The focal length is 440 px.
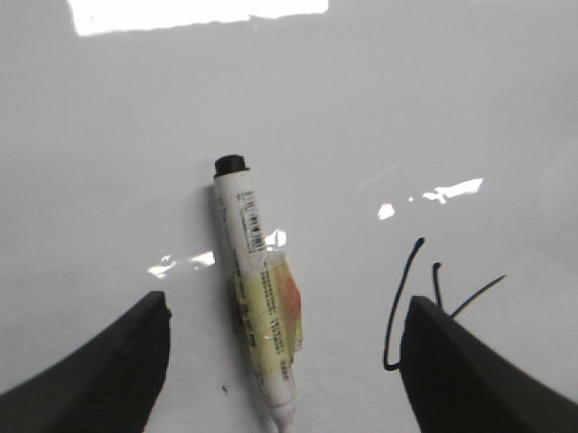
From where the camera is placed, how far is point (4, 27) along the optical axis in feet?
0.569

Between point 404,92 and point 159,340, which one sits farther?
point 404,92

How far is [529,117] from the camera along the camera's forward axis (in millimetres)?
266

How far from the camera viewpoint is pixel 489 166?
25.8 cm

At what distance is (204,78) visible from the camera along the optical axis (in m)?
0.202

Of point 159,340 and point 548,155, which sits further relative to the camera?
point 548,155

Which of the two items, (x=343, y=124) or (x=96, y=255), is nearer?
(x=96, y=255)

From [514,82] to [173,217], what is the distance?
209 mm

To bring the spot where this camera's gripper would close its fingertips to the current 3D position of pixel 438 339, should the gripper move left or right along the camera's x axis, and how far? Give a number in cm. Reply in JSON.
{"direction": "right", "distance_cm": 3.1}

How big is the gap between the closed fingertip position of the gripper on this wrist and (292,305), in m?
0.080

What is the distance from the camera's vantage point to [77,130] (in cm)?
18.3

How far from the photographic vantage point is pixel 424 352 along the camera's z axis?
0.326ft

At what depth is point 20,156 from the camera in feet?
0.576

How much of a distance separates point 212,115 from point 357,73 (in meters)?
0.080

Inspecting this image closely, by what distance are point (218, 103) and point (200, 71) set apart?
16 mm

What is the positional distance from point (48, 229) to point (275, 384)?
4.36 inches

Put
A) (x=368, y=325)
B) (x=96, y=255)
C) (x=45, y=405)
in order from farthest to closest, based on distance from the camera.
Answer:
(x=368, y=325)
(x=96, y=255)
(x=45, y=405)

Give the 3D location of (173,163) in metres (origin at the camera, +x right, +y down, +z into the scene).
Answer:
(-0.051, -0.015, 0.197)

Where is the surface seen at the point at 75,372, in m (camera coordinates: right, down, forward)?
(-0.036, 0.029, 0.075)

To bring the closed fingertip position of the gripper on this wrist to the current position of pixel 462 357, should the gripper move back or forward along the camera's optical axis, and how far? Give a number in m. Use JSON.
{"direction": "back", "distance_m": 0.032}

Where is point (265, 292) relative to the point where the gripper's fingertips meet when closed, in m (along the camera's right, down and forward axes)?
(-0.010, 0.006, 0.066)

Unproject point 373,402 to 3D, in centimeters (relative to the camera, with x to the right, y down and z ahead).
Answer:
(4.1, 10.1, 22.2)

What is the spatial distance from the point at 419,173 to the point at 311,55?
86mm

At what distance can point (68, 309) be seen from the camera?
0.180m

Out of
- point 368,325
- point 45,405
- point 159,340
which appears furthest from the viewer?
point 368,325

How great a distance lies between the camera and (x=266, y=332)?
0.183 metres
